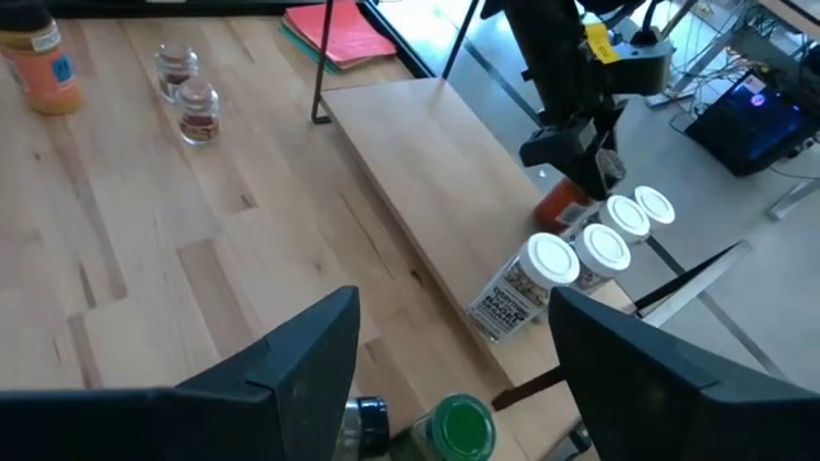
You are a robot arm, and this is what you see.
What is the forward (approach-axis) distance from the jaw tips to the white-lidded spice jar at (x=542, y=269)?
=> about 7.0 inches
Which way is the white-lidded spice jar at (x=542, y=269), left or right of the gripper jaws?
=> right
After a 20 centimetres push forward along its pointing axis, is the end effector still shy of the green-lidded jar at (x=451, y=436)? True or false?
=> false
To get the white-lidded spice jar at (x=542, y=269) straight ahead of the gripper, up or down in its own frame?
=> down
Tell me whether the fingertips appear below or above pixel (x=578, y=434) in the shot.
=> above
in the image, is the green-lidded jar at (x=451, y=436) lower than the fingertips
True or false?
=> true
